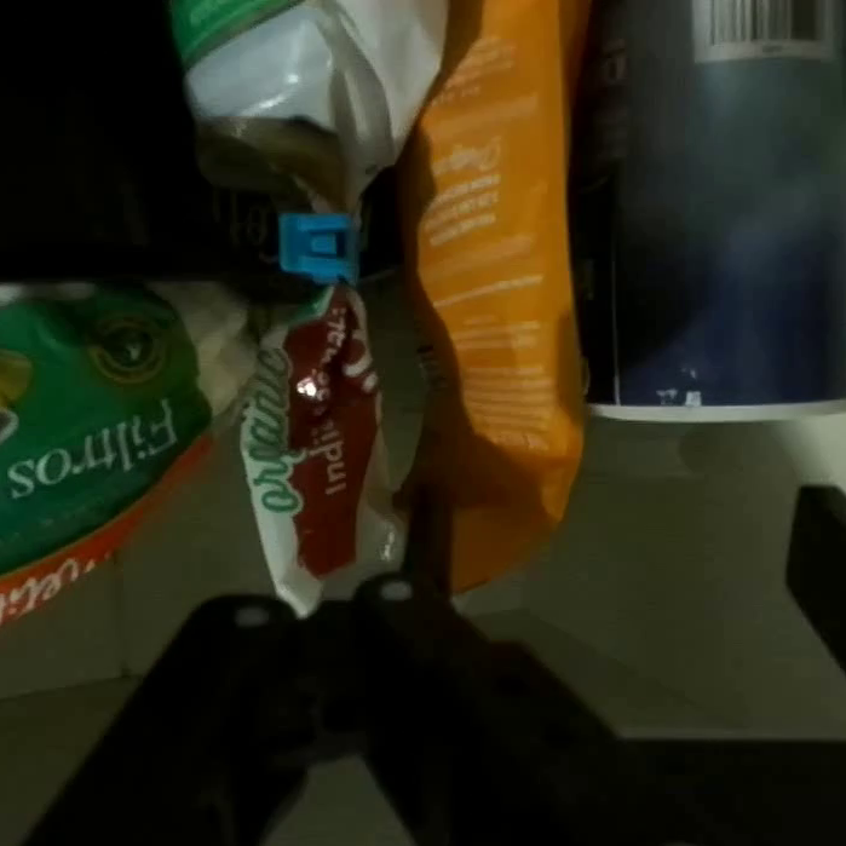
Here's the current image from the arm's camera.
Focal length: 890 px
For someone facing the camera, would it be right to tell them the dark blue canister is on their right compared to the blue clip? no
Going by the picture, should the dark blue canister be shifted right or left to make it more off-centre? right
